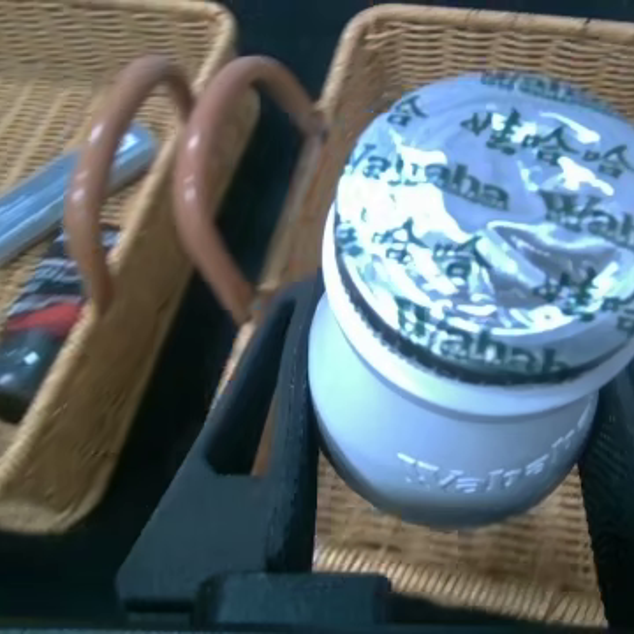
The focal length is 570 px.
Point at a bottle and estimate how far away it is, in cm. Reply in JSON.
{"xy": [501, 231], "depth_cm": 6.0}
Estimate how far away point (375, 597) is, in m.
0.06
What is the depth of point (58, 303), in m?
0.27
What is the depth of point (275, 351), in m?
0.09
